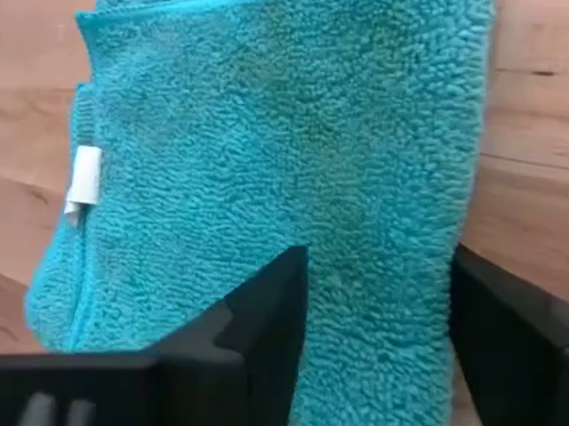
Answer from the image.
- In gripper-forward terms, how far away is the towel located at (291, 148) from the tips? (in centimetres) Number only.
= 1.8
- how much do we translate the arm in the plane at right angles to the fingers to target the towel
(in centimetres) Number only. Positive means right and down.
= [-2.4, -2.5]
